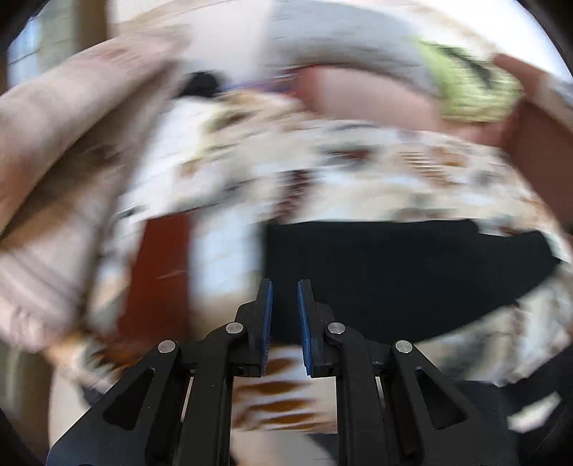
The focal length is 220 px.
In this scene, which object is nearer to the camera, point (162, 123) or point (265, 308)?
point (265, 308)

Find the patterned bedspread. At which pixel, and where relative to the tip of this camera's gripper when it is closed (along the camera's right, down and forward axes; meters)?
(358, 171), offset (0.127, -0.141, 0.220)

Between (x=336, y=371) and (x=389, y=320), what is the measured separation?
143 mm

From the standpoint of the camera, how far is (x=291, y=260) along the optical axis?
0.729 feet

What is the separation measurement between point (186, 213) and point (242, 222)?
2.93 inches

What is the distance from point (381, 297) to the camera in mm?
193

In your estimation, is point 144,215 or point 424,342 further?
point 144,215

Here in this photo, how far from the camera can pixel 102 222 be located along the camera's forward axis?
20.3 cm

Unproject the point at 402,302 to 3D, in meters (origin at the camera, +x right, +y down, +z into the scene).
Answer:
(0.117, 0.067, 0.188)

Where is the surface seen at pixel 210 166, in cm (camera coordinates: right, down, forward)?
(-12.9, -11.9, 35.7)

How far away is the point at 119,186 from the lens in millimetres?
237

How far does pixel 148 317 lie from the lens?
0.547 feet

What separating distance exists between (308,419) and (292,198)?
10.09 inches

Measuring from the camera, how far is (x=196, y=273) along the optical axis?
212 mm

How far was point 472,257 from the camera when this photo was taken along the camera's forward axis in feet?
0.712

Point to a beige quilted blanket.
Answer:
(58, 171)

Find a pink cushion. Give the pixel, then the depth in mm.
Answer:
(372, 97), 573 mm

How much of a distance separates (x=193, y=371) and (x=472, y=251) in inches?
13.21

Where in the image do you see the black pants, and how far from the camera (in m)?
(404,276), 0.207 m

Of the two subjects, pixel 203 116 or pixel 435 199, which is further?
pixel 203 116

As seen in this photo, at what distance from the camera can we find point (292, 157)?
38.1cm
